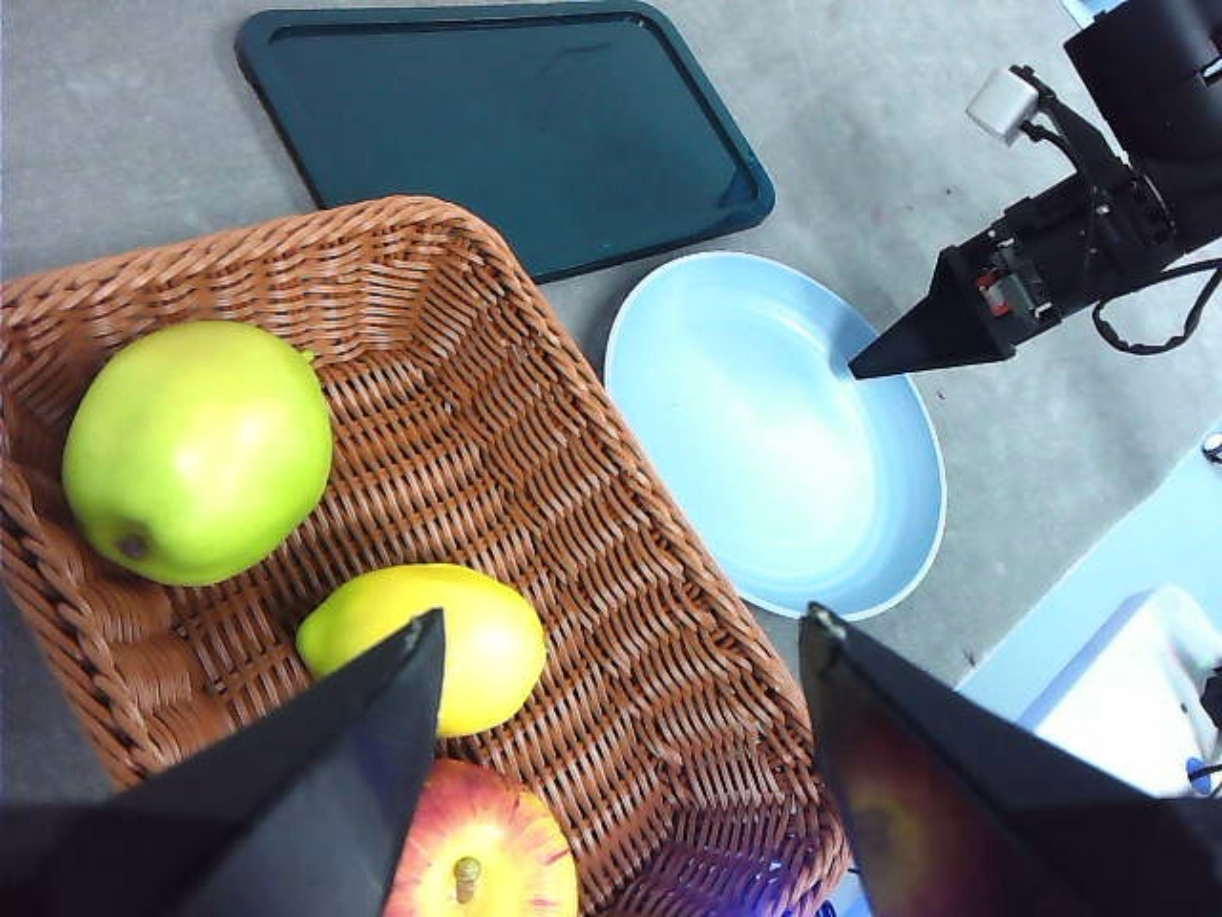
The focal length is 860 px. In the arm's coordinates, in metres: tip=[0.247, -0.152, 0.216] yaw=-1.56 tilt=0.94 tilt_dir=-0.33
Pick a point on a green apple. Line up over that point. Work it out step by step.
Green apple: pixel (197, 453)
Where the gripper would land: (377, 813)
Gap right in the picture ≈ -0.075 m
Gap up in the picture ≈ 0.081 m
Picture right, in the arm's axes = (cos(yaw), sin(yaw)) = (cos(-1.56), sin(-1.56)) = (0.011, -1.000)
Picture up, in the arm's axes = (-sin(yaw), cos(yaw)) = (1.000, 0.011)
Move = gap right · picture right + gap up · picture up = -0.075 · (0.011, -1.000) + 0.081 · (1.000, 0.011) = (0.080, 0.076) m
Goal = tip + move = (0.247, -0.152) + (0.080, 0.076) = (0.327, -0.076) m
Length of the move = √(0.080² + 0.076²) = 0.110 m
Lined up before moving (within 0.02 m)? 0.110 ≥ 0.02, so no
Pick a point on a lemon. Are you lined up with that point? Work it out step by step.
Lemon: pixel (489, 650)
Where the gripper would land: (377, 813)
Gap right in the picture ≈ 0.017 m
Gap up in the picture ≈ 0.041 m
Picture right, in the arm's axes = (cos(yaw), sin(yaw)) = (cos(-1.56), sin(-1.56)) = (0.011, -1.000)
Picture up, in the arm's axes = (-sin(yaw), cos(yaw)) = (1.000, 0.011)
Move = gap right · picture right + gap up · picture up = 0.017 · (0.011, -1.000) + 0.041 · (1.000, 0.011) = (0.041, -0.017) m
Goal = tip + move = (0.247, -0.152) + (0.041, -0.017) = (0.288, -0.169) m
Length of the move = √(0.041² + (-0.017)²) = 0.044 m
Lined up (within 0.02 m)? 0.044 ≥ 0.02, so no
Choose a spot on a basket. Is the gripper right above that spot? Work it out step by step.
Basket: pixel (575, 633)
Where the gripper would land: (377, 813)
Gap right in the picture ≈ 0.067 m
Gap up in the picture ≈ 0.068 m
Picture right, in the arm's axes = (cos(yaw), sin(yaw)) = (cos(-1.56), sin(-1.56)) = (0.011, -1.000)
Picture up, in the arm's axes = (-sin(yaw), cos(yaw)) = (1.000, 0.011)
Move = gap right · picture right + gap up · picture up = 0.067 · (0.011, -1.000) + 0.068 · (1.000, 0.011) = (0.069, -0.066) m
Goal = tip + move = (0.247, -0.152) + (0.069, -0.066) = (0.316, -0.218) m
Length of the move = √(0.069² + (-0.066)²) = 0.095 m
Lined up (within 0.02 m)? 0.095 ≥ 0.02, so no
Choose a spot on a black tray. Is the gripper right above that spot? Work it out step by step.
Black tray: pixel (506, 115)
Where the gripper would land: (377, 813)
Gap right in the picture ≈ 0.020 m
Gap up in the picture ≈ 0.346 m
Picture right, in the arm's axes = (cos(yaw), sin(yaw)) = (cos(-1.56), sin(-1.56)) = (0.011, -1.000)
Picture up, in the arm's axes = (-sin(yaw), cos(yaw)) = (1.000, 0.011)
Move = gap right · picture right + gap up · picture up = 0.020 · (0.011, -1.000) + 0.346 · (1.000, 0.011) = (0.346, -0.016) m
Goal = tip + move = (0.247, -0.152) + (0.346, -0.016) = (0.593, -0.168) m
Length of the move = √(0.346² + (-0.016)²) = 0.346 m
Lined up (within 0.02 m)? 0.346 ≥ 0.02, so no
